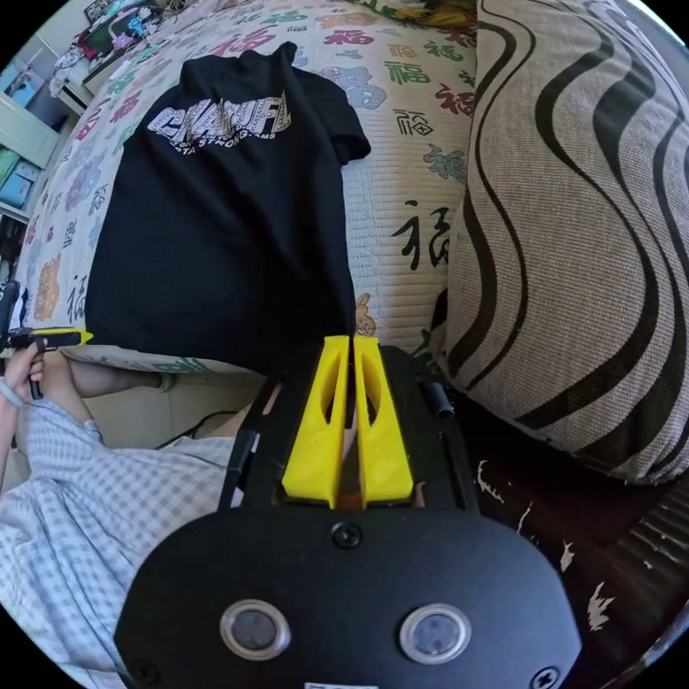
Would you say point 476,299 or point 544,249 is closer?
point 544,249

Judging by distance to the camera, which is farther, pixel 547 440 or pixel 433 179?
pixel 433 179

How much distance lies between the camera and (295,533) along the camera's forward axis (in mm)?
45

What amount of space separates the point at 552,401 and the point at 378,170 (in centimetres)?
41.4

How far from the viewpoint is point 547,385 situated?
0.171 metres

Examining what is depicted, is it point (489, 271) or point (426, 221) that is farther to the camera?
point (426, 221)

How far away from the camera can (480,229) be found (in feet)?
0.753

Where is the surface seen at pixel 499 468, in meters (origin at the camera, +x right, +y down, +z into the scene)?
(0.159, 0.127, 0.209)

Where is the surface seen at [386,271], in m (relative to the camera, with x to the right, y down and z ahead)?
(0.062, -0.106, 0.355)

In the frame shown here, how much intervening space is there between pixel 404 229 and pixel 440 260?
0.072 meters

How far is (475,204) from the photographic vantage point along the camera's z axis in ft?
0.766

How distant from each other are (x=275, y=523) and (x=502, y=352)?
0.238 metres

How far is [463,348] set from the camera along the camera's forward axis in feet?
0.852

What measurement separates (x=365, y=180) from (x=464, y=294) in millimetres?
258

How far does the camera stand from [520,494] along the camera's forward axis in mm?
165

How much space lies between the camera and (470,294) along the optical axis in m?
0.247

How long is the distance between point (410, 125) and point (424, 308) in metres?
0.373

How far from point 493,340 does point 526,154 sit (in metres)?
0.201

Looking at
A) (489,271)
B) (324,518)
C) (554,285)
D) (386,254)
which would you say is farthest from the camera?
(386,254)

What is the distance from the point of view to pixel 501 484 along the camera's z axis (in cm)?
19.0

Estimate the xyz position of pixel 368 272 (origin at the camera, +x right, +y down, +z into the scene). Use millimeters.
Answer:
(34, -104, 354)

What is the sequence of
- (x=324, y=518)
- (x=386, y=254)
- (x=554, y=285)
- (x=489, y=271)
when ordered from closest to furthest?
1. (x=324, y=518)
2. (x=554, y=285)
3. (x=489, y=271)
4. (x=386, y=254)

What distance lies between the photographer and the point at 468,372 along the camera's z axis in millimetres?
257
